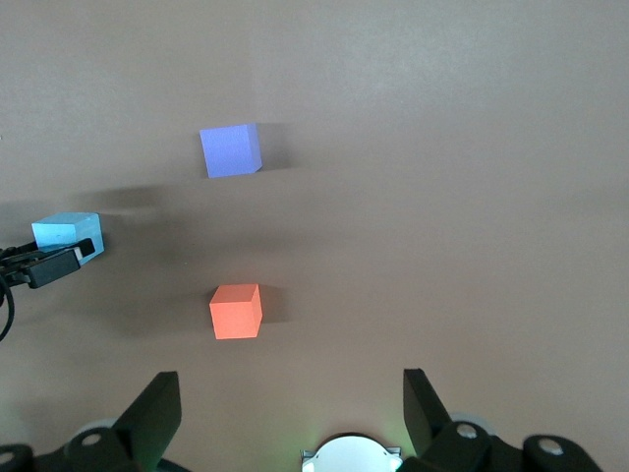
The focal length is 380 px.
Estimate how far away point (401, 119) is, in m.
0.51
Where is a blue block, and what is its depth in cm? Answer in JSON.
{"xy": [232, 147], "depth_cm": 47.2}
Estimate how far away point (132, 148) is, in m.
0.54
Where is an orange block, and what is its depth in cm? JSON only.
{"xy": [234, 305], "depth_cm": 54.7}
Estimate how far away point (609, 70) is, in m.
0.48
